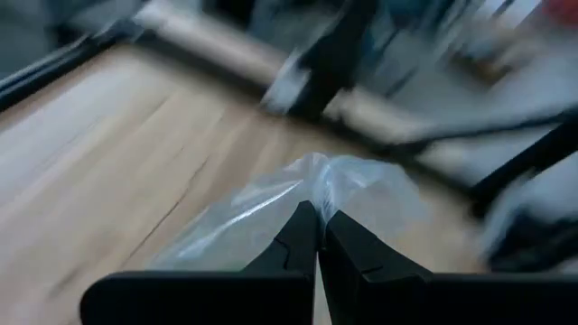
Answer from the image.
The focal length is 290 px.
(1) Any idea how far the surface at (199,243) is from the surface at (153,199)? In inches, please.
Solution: 3.1 in
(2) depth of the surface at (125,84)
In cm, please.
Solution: 44.6 cm
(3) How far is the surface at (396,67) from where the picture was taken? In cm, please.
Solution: 225.3 cm
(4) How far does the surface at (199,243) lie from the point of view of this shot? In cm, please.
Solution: 33.7 cm
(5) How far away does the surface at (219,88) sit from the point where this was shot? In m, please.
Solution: 0.499 m
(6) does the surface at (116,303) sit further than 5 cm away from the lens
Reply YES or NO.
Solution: NO
